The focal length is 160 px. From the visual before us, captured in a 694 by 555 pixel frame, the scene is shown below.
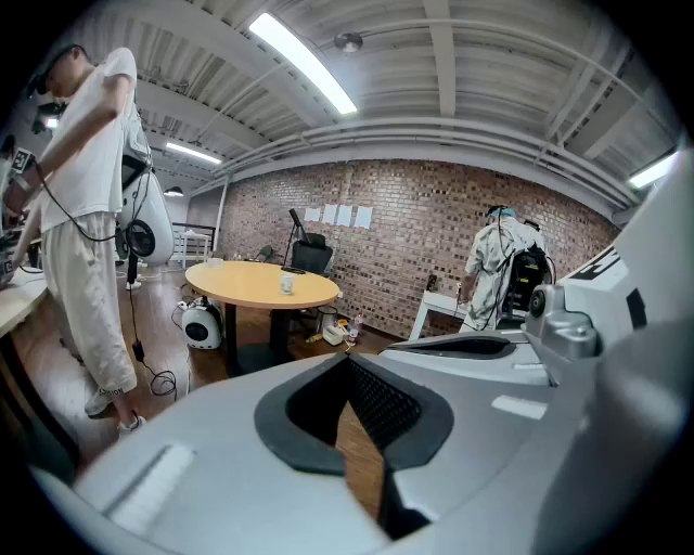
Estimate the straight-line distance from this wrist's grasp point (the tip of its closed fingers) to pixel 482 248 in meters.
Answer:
1.21

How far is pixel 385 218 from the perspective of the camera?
6.734ft

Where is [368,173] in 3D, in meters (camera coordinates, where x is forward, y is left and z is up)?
(2.126, -0.320, 1.463)

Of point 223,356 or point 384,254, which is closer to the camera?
point 223,356

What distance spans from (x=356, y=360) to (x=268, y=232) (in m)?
3.52

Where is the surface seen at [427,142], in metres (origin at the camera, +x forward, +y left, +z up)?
(1.706, -1.101, 1.791)

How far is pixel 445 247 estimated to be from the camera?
69.29 inches

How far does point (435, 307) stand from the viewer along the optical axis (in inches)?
52.08

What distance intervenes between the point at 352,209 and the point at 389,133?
1.12m

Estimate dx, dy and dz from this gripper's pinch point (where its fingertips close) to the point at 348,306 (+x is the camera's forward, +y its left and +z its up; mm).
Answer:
(2219, -31, -393)

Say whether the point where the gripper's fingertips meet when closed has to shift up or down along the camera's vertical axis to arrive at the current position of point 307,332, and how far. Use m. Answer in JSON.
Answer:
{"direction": "down", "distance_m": 0.623}

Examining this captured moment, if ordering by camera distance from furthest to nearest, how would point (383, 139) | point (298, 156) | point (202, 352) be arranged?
point (298, 156) → point (383, 139) → point (202, 352)

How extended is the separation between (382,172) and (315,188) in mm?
1148

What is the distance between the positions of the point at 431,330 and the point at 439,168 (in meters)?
2.07

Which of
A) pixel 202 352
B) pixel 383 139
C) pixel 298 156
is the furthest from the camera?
pixel 298 156

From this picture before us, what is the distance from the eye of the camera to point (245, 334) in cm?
149.6

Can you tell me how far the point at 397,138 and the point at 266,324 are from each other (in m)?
2.83

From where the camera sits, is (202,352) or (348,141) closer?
(202,352)

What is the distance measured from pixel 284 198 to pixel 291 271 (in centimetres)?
221.8

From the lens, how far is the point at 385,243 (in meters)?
2.07

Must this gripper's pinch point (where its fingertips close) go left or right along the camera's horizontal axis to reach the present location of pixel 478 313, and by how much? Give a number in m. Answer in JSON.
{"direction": "right", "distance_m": 0.900}

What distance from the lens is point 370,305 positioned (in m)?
2.19

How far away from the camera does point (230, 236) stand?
3.86 metres

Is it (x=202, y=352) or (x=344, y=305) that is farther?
(x=344, y=305)

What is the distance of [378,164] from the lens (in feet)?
6.72

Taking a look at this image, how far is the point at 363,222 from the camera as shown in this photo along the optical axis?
2.18 metres

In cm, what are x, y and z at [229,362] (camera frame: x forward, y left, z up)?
(103.0, 90.9, -68.3)
